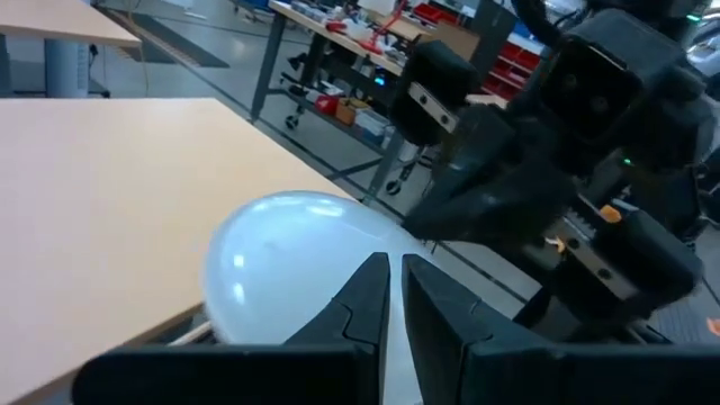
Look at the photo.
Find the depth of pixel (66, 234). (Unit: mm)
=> 588
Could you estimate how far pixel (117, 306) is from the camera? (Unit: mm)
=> 528
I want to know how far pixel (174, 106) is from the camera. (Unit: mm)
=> 1087
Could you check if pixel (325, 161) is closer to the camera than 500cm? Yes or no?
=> Yes.
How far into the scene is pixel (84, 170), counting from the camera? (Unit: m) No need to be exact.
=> 0.72
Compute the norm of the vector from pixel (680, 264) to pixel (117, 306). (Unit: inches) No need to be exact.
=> 25
